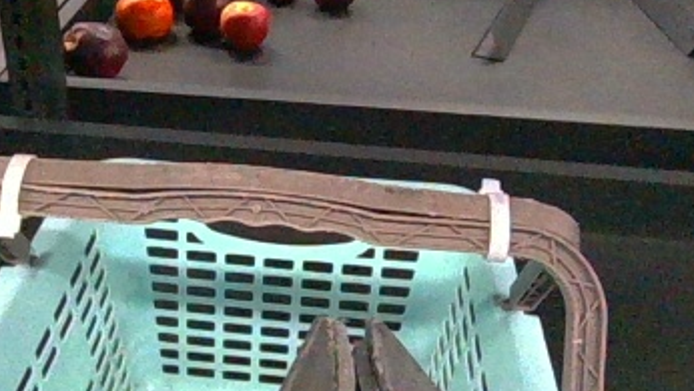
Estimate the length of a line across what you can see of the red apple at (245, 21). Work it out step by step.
Real size ≈ 7.4 cm
Edges: (245, 1), (245, 51)
Size in the image = 51 - 1 = 50 px
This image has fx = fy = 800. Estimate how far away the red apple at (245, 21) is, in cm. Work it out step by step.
Depth = focal length × real size / size in the image = 800 × 7.4 / 50 = 118.4 cm
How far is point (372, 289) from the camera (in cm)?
56.9
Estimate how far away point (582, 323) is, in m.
0.31
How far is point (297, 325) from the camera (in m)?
0.59
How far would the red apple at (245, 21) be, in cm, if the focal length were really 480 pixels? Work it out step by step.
Depth = focal length × real size / size in the image = 480 × 7.4 / 50 = 71.0 cm
